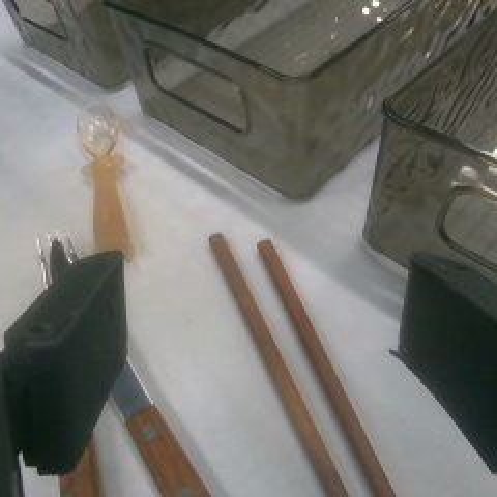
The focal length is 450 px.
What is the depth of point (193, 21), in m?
0.33
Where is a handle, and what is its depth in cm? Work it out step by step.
Position in the image: (177, 477)
Edges: (150, 468), (180, 450)
Size in pixels = sqrt((180 - 150)^2 + (468 - 450)^2) = 35 px
Physical size: about 1.2 cm
Depth = focal length * physical size / size in pixels = 450 * 1.2 / 35 = 15.4 cm
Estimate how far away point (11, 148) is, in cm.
31.6
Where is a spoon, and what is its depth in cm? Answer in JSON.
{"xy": [96, 119], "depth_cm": 30.6}
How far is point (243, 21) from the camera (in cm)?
35.3
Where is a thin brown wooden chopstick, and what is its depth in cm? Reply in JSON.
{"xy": [309, 437], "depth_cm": 17.1}
